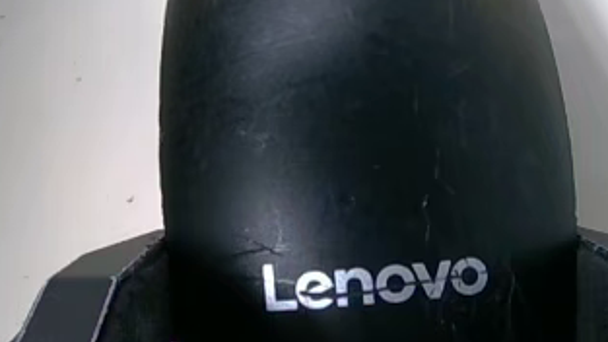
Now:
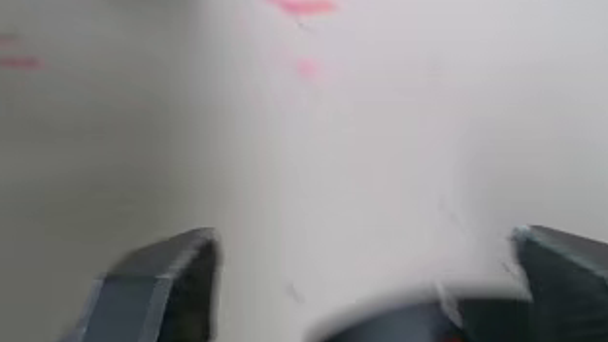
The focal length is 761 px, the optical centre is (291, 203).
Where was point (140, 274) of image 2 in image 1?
on the gripper
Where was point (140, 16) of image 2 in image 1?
out of view
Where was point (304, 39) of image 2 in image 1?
out of view
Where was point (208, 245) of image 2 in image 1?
on the gripper
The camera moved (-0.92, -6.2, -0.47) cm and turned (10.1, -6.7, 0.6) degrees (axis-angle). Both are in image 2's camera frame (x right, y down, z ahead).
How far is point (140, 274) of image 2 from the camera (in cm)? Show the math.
In image 1: it moves with the camera, so can't triangulate
Estimated depth ~ 7.5 cm
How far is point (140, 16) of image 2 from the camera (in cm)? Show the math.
In image 1: out of view, so can't triangulate
Estimated depth ~ 22.3 cm
